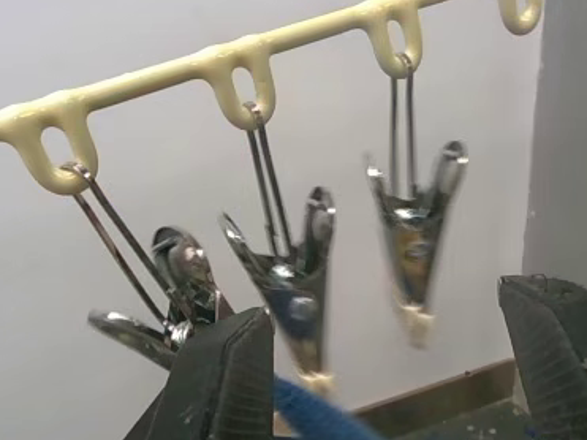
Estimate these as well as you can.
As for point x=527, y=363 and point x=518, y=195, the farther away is point x=518, y=195.
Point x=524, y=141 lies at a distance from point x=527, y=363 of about 85.6 cm.
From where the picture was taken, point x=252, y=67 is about 23.8 cm away.
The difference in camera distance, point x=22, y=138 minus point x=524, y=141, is -67.1 cm.
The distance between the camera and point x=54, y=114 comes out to 21.4 cm.
